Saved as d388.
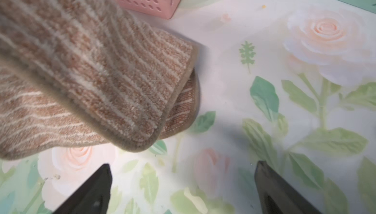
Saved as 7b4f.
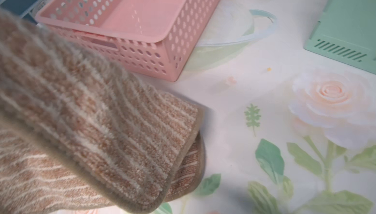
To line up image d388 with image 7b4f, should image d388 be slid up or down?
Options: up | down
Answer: down
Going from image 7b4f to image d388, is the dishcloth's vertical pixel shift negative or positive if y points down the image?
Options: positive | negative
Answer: negative
